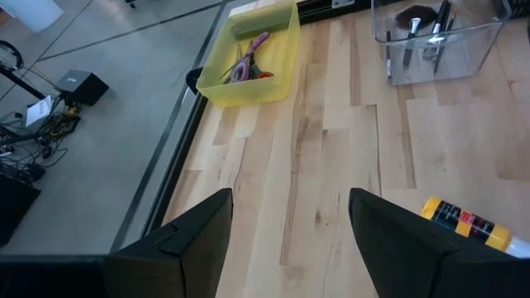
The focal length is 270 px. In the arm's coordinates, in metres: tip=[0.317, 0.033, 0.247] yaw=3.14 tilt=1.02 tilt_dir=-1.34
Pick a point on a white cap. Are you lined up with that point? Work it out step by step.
White cap: at (517, 249)
Where the gripper would land if lowered straight down: (359, 293)
Offset right in the image ≈ 0.156 m
Offset up in the image ≈ 0.025 m
Image right, in the arm's axes = (cos(yaw), sin(yaw)) = (cos(3.14), sin(3.14)) = (-1.000, 0.002)
Image up, in the arm's axes = (-sin(yaw), cos(yaw)) = (-0.002, -1.000)
Move = offset right × image right + offset up × image up = 0.156 × (-1.000, 0.002) + 0.025 × (-0.002, -1.000) = (-0.156, -0.025) m
New position = tip + move = (0.317, 0.033) + (-0.156, -0.025) = (0.161, 0.008) m
Length of the move = √((-0.156)² + (-0.025)²) = 0.158 m
Lined up (within 0.02 m)? 0.158 ≥ 0.02, so no
